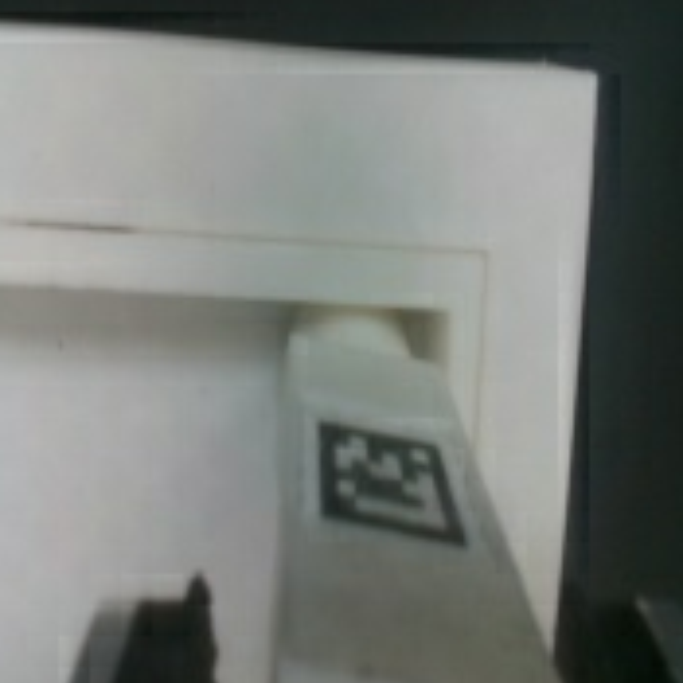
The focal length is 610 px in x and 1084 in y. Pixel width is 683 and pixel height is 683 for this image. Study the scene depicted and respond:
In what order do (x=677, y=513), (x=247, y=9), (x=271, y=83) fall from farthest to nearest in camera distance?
(x=677, y=513) → (x=247, y=9) → (x=271, y=83)

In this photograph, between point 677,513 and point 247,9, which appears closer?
point 247,9

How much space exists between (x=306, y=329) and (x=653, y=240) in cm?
9.0

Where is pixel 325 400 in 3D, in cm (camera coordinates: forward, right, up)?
(10.2, -0.3, -0.5)

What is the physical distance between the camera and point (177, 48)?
114 mm

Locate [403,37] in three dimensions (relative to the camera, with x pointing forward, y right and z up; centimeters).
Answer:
(14.3, 1.5, 4.0)

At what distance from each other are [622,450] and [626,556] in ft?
0.06

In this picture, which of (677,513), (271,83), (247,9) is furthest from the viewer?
(677,513)

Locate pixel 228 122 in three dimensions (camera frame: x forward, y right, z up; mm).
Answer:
(117, -22, 23)

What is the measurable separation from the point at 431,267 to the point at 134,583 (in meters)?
0.09

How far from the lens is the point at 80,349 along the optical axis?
14.9 cm

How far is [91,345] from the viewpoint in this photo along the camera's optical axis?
0.15 metres

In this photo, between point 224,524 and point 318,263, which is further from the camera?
point 224,524

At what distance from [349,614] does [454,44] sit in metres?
0.10

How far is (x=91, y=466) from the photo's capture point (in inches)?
6.08

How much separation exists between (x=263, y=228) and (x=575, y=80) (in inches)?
2.48

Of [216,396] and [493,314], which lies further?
[216,396]

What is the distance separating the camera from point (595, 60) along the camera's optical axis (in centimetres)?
14.6

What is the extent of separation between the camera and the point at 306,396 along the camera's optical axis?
103 mm

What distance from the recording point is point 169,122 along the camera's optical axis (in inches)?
4.58

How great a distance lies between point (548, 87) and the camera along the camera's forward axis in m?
0.12

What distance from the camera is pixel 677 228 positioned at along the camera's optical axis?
6.06 inches

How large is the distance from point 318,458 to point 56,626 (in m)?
0.11
